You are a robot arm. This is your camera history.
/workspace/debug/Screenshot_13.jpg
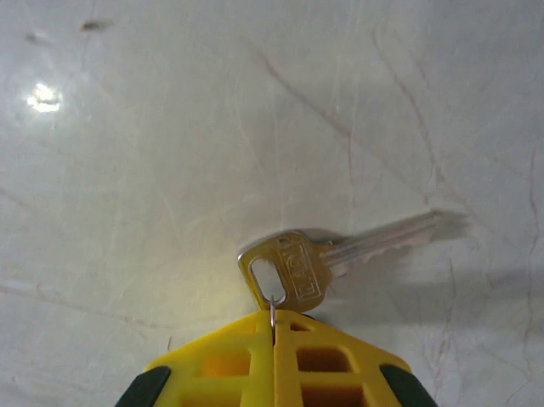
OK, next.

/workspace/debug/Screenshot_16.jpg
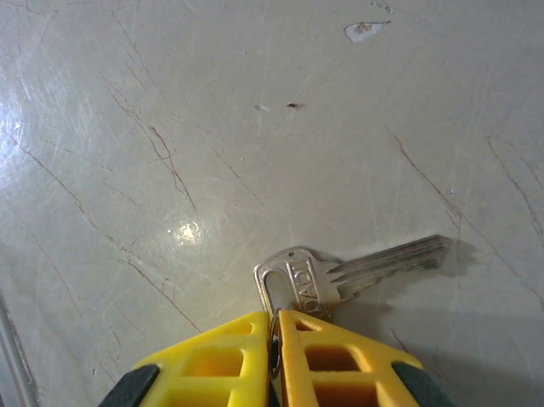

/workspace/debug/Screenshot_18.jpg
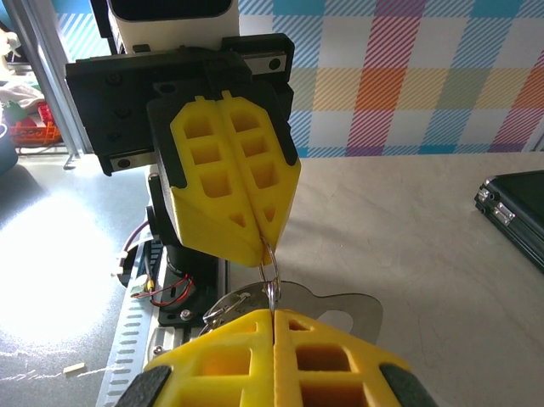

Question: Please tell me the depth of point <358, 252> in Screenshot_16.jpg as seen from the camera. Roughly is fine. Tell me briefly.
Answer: Roughly 92 mm.

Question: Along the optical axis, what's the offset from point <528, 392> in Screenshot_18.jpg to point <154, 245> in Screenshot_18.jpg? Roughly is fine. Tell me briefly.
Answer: Roughly 142 mm farther from the camera.

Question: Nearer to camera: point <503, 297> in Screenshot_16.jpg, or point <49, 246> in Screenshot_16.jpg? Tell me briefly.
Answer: point <503, 297> in Screenshot_16.jpg

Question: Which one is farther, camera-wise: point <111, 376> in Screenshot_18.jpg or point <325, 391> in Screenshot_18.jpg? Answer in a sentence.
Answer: Point <111, 376> in Screenshot_18.jpg, it's more distant.

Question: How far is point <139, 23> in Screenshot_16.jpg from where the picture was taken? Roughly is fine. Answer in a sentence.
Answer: The camera is 115 mm from point <139, 23> in Screenshot_16.jpg.

